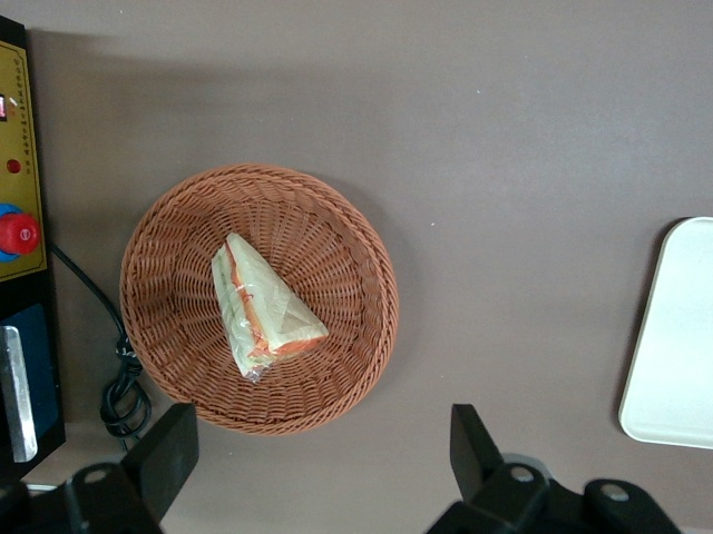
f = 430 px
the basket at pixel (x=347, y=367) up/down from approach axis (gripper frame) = Down: 10.6 cm.
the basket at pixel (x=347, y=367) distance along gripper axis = 30.7 cm.
